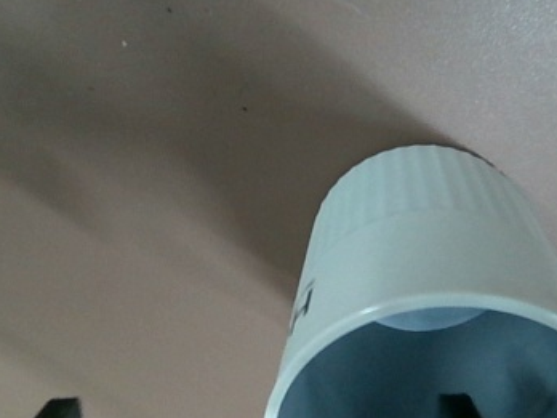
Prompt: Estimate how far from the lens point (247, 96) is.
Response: about 20.2 cm

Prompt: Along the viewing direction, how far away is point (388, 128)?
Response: about 20.0 cm

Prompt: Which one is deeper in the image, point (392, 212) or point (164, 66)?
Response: point (164, 66)

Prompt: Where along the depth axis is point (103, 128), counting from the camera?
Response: about 21.5 cm

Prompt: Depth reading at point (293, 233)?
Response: about 22.2 cm

